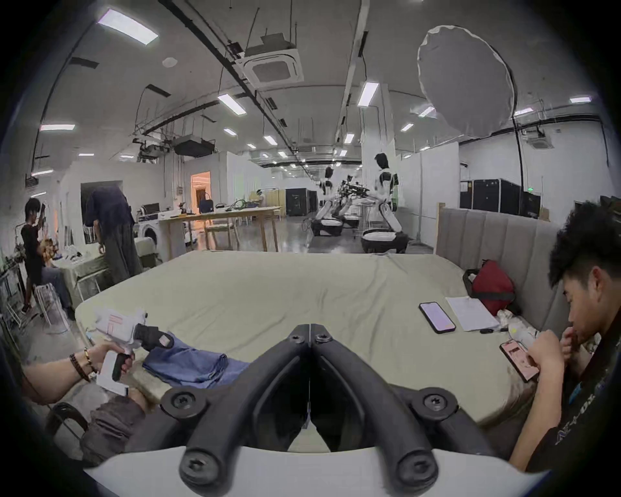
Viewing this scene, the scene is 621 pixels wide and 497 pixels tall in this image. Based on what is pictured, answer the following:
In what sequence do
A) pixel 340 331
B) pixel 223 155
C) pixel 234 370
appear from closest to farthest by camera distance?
pixel 234 370 < pixel 340 331 < pixel 223 155

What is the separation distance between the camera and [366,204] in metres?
3.946

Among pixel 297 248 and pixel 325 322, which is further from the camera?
pixel 297 248

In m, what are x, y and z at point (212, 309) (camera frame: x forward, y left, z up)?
(0.588, 0.362, -0.224)

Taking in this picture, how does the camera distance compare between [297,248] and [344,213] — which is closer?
[297,248]

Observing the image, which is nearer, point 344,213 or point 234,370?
point 234,370

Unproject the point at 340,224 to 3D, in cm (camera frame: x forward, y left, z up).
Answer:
(402.6, -65.6, 54.4)

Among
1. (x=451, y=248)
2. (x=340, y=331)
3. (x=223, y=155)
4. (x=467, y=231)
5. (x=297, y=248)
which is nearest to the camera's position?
(x=340, y=331)

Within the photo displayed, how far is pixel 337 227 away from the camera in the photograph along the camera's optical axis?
403.3 centimetres

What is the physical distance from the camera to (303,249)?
3186 mm

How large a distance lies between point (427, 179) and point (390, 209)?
3.635 feet

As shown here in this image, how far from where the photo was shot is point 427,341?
1.318ft

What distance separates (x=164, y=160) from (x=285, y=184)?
592.4 centimetres

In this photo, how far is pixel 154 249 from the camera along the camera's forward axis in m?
1.708

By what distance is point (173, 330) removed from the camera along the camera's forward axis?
44.2cm

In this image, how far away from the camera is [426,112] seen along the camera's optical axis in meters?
5.313

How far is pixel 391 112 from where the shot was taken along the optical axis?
4788 millimetres

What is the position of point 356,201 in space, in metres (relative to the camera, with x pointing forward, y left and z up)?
(4.749, -1.231, 1.289)

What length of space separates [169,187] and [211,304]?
8.215m

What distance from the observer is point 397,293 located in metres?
0.675

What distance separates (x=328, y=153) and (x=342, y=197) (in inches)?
220.17

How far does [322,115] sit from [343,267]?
875.2 centimetres

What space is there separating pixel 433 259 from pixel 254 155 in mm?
9279
